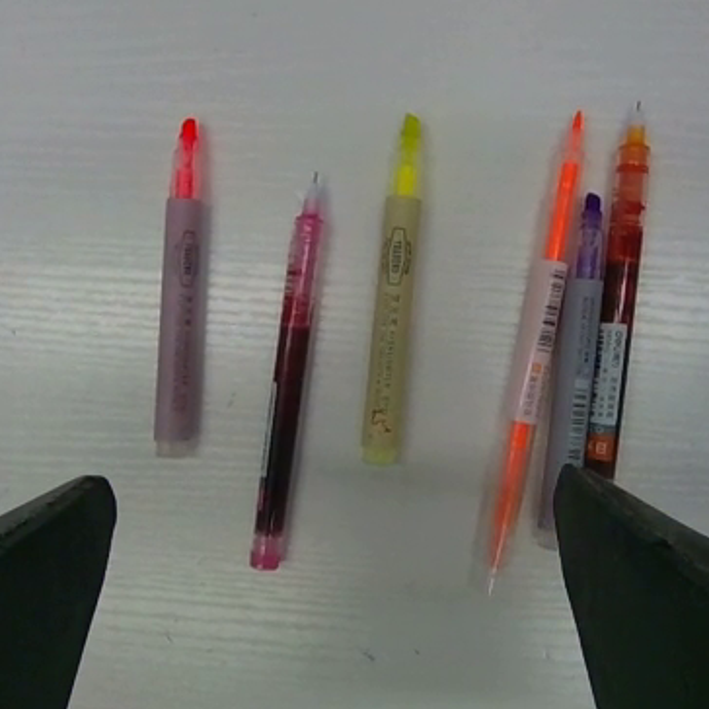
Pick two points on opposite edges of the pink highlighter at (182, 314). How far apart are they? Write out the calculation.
True size ≈ 10.6 cm
Endpoints: (175, 457), (192, 120)
Apparent size = sqrt((192 - 175)^2 + (457 - 120)^2) = 337 px
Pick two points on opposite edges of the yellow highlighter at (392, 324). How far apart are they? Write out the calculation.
True size ≈ 10.6 cm
Endpoints: (379, 465), (413, 116)
Apparent size = sqrt((413 - 379)^2 + (465 - 116)^2) = 351 px
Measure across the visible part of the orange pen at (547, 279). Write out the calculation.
True size ≈ 14.6 cm
Endpoints: (488, 588), (580, 112)
Apparent size = sqrt((580 - 488)^2 + (588 - 112)^2) = 485 px
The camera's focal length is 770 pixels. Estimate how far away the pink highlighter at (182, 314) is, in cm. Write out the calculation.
Depth = focal length * true size / apparent size = 770 * 10.6 / 337 = 24.2 cm
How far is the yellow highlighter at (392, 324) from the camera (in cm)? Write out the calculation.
Depth = focal length * true size / apparent size = 770 * 10.6 / 351 = 23.3 cm
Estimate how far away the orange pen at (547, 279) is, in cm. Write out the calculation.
Depth = focal length * true size / apparent size = 770 * 14.6 / 485 = 23.2 cm
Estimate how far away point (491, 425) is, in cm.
23.5
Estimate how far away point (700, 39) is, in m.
0.223
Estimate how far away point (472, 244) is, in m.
0.233
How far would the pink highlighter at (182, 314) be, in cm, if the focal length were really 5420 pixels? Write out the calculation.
Depth = focal length * true size / apparent size = 5420 * 10.6 / 337 = 170.5 cm
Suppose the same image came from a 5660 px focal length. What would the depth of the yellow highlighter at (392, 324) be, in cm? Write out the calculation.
Depth = focal length * true size / apparent size = 5660 * 10.6 / 351 = 170.9 cm
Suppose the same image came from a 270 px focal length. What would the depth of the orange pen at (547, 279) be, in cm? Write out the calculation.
Depth = focal length * true size / apparent size = 270 * 14.6 / 485 = 8.1 cm
